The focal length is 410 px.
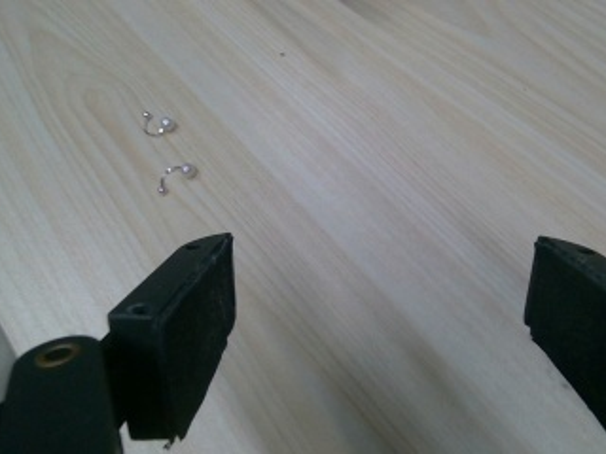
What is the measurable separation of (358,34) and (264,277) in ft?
0.424

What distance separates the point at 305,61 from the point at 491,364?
151 mm

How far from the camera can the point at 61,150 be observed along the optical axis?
17.9 cm

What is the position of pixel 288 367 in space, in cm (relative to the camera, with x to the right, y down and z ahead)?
(-0.4, 4.6, 13.6)

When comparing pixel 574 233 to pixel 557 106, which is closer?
pixel 574 233

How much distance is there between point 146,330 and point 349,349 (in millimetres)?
86

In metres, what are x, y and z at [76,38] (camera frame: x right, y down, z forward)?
(-0.108, -0.090, 0.206)

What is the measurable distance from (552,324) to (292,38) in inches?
6.77

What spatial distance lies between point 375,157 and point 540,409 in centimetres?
10.8

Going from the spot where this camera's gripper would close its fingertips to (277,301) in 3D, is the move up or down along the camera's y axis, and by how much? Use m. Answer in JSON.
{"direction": "down", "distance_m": 0.020}

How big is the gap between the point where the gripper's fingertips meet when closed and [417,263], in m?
0.044

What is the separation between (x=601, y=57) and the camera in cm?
18.6

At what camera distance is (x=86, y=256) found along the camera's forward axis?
0.158 meters

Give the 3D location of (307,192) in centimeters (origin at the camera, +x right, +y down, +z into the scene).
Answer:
(0.2, -1.4, 16.3)

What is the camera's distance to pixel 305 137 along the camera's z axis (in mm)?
175

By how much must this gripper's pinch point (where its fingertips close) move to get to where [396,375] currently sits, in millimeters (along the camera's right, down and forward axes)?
(12, 42, 21)

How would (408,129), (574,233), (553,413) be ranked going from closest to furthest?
(553,413) < (574,233) < (408,129)

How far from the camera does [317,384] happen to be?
13.3 centimetres

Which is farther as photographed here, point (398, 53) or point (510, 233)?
point (398, 53)

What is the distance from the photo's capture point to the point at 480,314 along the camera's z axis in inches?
5.45

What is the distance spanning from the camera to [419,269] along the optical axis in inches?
5.79

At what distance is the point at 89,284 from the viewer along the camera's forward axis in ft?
0.503

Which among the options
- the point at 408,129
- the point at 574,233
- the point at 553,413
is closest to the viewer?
the point at 553,413

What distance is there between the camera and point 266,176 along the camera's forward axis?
0.168 m

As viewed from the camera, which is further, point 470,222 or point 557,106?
point 557,106

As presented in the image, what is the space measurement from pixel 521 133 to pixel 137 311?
167mm

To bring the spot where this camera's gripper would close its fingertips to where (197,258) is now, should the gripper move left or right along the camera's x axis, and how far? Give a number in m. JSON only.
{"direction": "left", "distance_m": 0.040}
